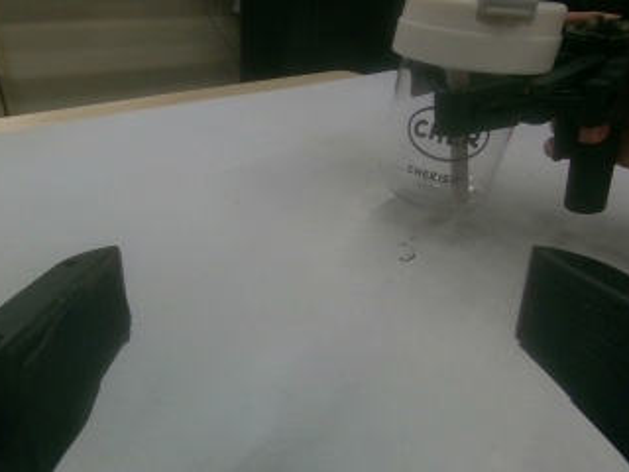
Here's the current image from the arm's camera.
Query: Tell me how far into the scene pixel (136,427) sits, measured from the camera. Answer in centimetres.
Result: 14.9 cm
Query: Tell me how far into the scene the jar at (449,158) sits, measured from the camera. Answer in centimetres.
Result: 24.7 cm
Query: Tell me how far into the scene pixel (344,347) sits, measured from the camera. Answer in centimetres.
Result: 19.6 cm
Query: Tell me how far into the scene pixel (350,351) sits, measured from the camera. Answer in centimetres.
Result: 19.5 cm
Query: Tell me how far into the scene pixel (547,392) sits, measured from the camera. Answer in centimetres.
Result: 19.0 cm
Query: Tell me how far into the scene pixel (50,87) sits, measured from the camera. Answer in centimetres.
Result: 130.1 cm
